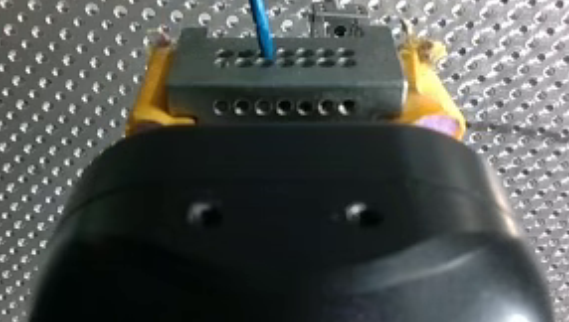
What is the distance between the camera and the point at (12, 177), in cm? Reply in plain English. -> Close to 50 cm.
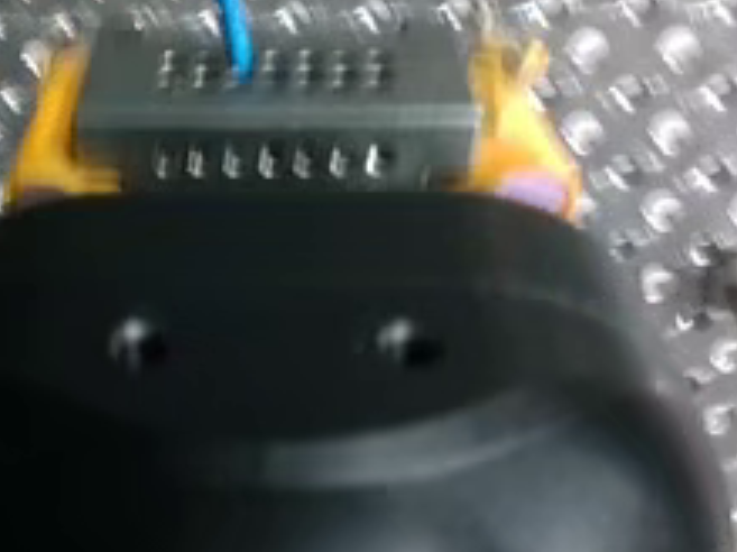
What is the distance between the camera and the point at (644, 412), in cm? Reply in plain English. -> Close to 8 cm.
